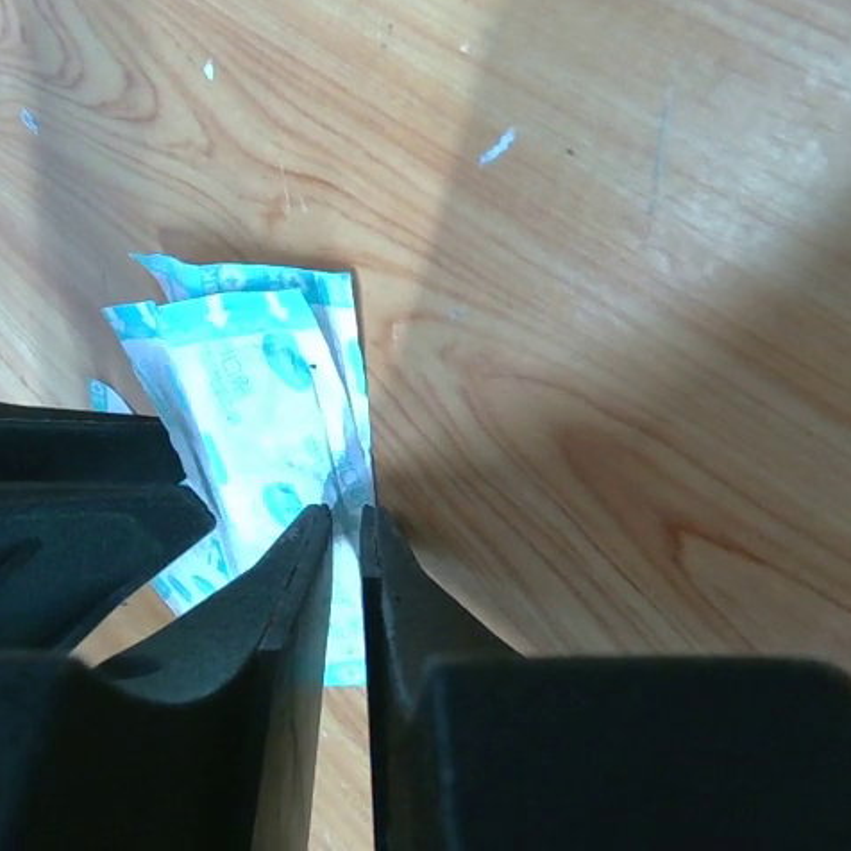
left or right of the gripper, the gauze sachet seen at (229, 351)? left
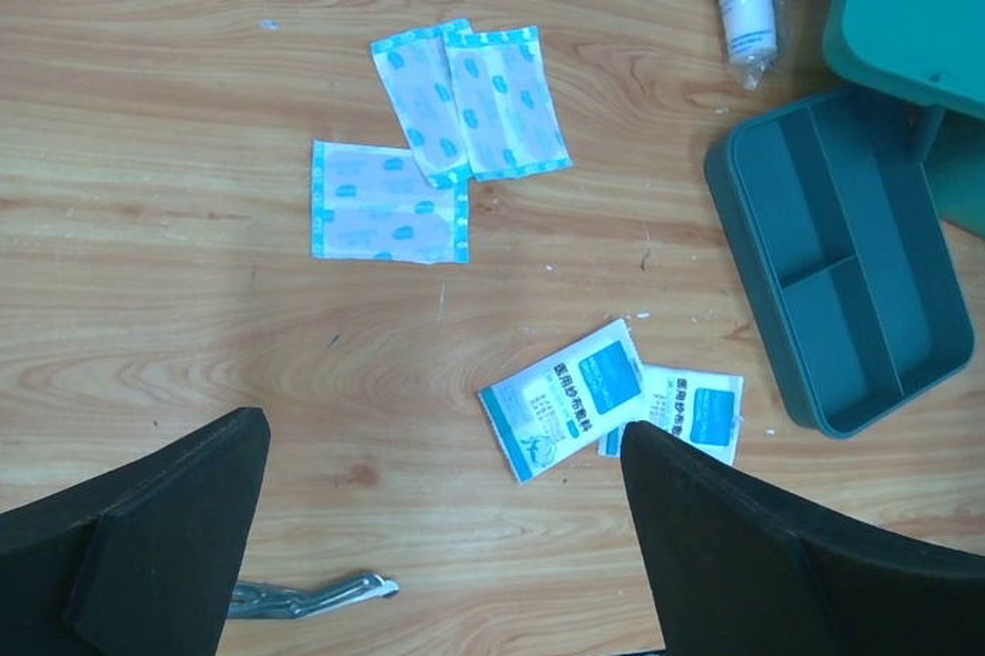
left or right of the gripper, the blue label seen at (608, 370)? right
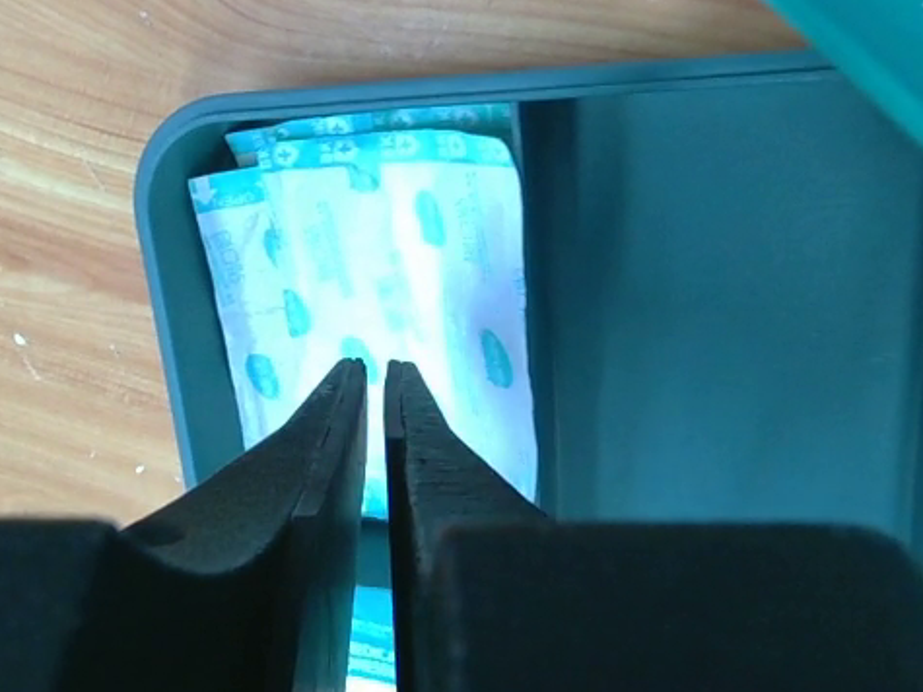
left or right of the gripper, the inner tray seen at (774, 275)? right
